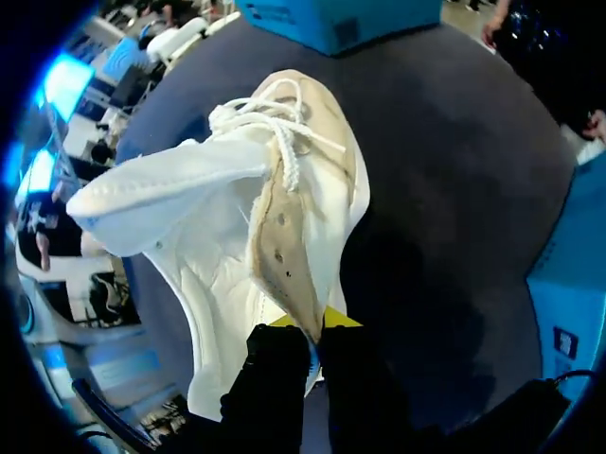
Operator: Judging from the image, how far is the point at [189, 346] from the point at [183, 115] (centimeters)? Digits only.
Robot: 44.9
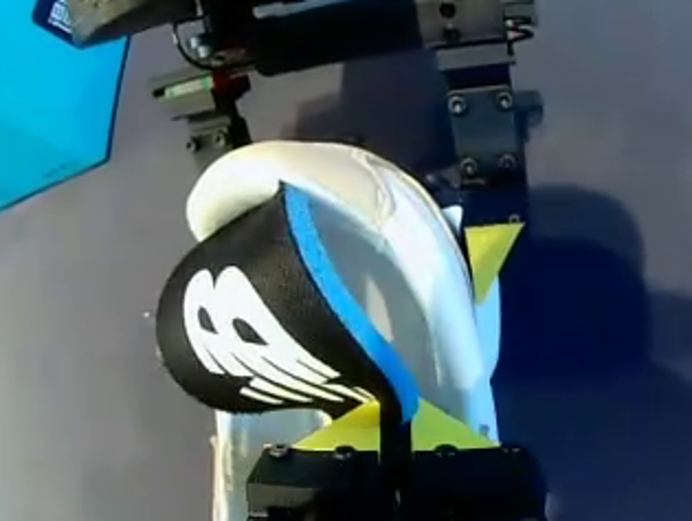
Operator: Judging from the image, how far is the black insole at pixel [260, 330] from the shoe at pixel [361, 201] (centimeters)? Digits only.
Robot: 3.8
